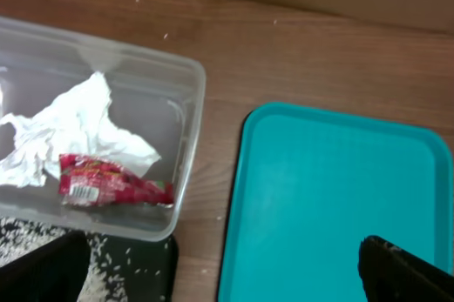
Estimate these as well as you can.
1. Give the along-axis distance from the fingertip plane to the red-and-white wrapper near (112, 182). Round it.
0.21 metres
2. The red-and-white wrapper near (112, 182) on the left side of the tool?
yes
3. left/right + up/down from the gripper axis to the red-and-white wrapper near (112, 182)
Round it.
0.13 metres to the left / 0.11 metres down
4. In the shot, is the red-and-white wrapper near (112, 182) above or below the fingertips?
above
